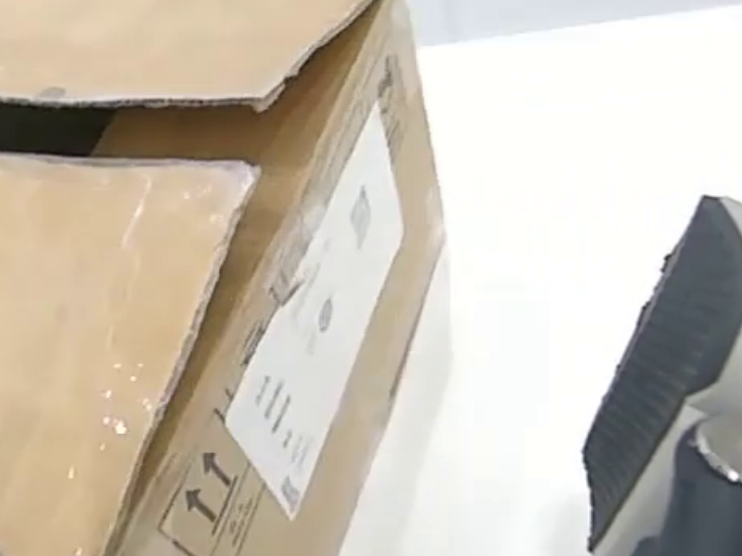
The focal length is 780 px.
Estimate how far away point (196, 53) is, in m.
0.248
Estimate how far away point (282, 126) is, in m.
0.250
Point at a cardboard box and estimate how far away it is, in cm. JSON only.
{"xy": [151, 193], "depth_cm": 22.2}
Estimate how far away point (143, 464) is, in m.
0.189
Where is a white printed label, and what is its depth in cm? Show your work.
Pixel: (286, 402)
Edge pixels: (258, 473), (385, 137)
Span in pixels = sqrt((385 - 258)^2 + (473 - 137)^2) = 359 px
Actual span ≈ 12.4 cm
Distance = focal length * actual span / span in pixels = 780 * 12.4 / 359 = 26.9 cm
